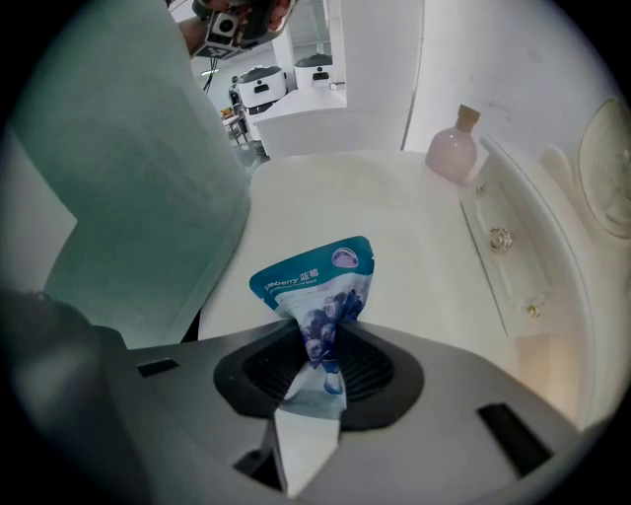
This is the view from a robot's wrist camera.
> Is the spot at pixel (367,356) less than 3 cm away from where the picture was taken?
no
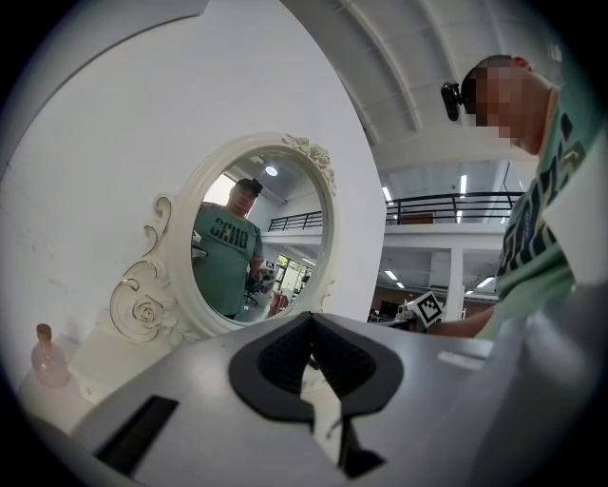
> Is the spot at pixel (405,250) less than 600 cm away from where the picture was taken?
yes
